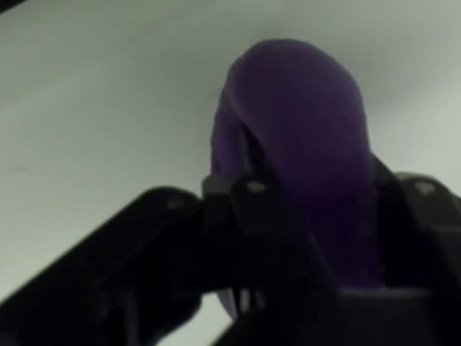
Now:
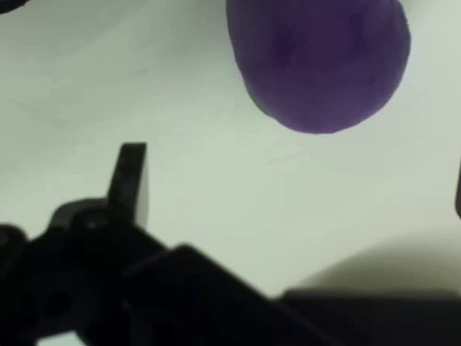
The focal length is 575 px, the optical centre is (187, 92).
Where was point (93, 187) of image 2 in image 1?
out of view
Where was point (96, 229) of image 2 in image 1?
on the gripper
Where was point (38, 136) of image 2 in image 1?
out of view
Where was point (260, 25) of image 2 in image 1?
moved
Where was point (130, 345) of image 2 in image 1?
on the gripper
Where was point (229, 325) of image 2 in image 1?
on the gripper
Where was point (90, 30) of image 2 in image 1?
out of view
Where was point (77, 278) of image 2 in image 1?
on the gripper
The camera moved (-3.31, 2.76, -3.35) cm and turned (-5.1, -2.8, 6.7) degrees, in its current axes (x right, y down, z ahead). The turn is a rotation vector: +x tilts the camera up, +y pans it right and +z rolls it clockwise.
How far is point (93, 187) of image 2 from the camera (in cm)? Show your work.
Match in image 1: out of view, so can't triangulate
Depth ≈ 30.0 cm
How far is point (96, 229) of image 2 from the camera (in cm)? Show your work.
Match in image 1: it moves with the camera, so can't triangulate
Depth ≈ 11.3 cm
